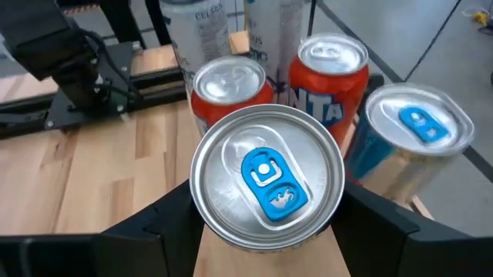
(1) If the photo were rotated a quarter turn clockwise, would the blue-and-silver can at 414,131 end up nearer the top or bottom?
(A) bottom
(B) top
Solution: (A) bottom
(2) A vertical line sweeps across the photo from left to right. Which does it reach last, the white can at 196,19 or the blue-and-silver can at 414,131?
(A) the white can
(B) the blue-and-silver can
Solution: (B) the blue-and-silver can
